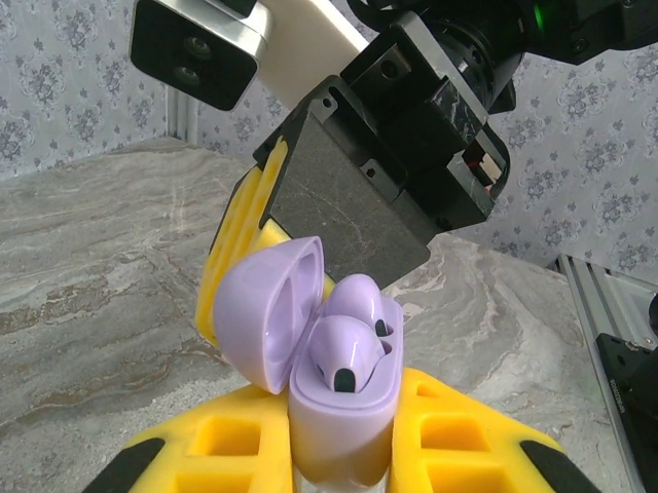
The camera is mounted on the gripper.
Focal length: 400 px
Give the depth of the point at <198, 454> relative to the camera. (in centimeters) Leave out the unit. 6.3
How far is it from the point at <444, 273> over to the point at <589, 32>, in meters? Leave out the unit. 0.382
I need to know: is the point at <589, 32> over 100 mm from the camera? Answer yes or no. Yes
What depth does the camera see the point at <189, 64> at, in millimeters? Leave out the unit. 140
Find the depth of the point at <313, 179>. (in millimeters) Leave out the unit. 113
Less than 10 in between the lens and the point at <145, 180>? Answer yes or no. No
